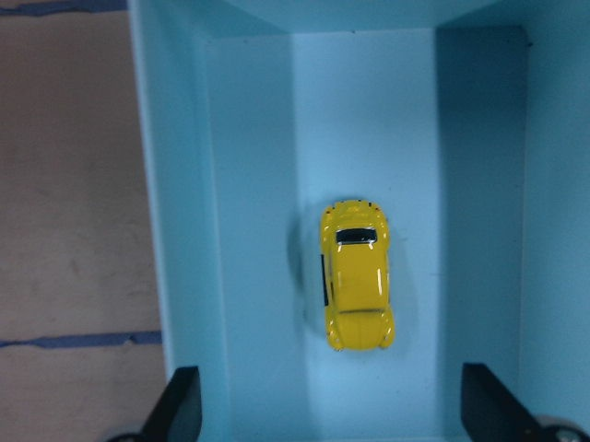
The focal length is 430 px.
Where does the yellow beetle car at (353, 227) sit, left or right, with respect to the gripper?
Right
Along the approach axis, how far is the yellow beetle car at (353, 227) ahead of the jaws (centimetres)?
11.0 centimetres
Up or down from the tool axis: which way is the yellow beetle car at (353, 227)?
Up
